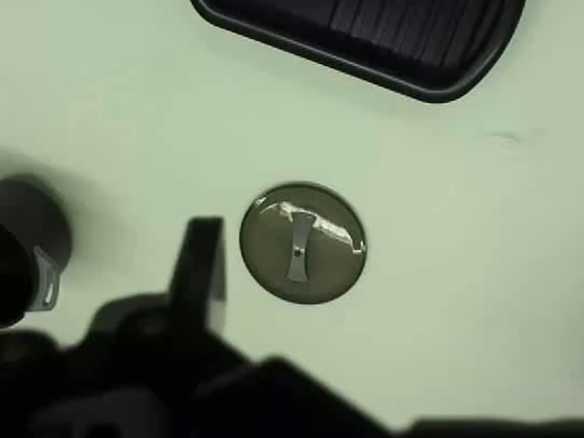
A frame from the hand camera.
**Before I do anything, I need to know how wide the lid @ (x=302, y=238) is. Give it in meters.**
0.113 meters

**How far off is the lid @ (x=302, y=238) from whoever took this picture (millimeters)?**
689 millimeters

